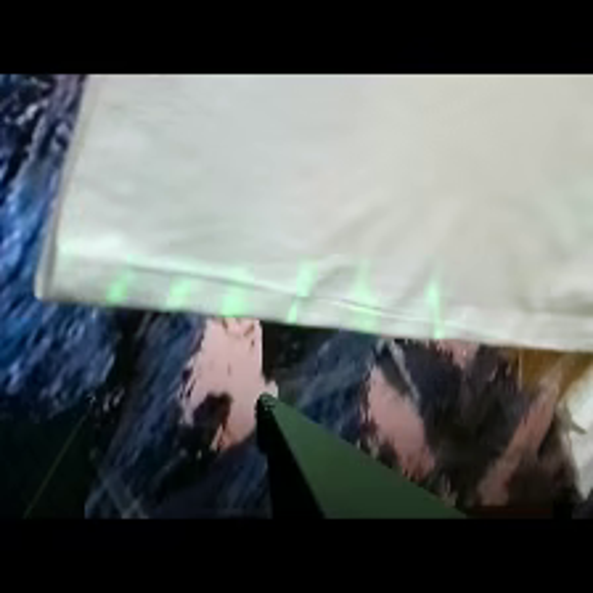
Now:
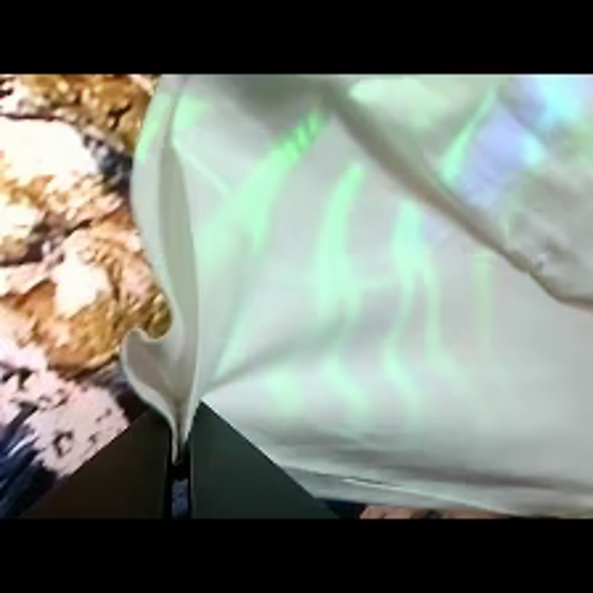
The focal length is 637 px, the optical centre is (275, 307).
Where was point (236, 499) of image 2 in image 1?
on the gripper
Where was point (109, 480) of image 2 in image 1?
on the gripper
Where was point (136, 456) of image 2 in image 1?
on the gripper
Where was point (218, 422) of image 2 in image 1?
on the gripper
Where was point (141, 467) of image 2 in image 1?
on the gripper
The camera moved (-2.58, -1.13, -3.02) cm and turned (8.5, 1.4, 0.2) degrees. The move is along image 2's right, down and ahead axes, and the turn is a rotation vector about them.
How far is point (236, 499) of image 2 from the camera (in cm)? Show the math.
Match in image 1: it moves with the camera, so can't triangulate
Depth by eye: about 10.5 cm
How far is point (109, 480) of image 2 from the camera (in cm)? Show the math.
Match in image 1: it moves with the camera, so can't triangulate
Depth by eye: about 11.0 cm
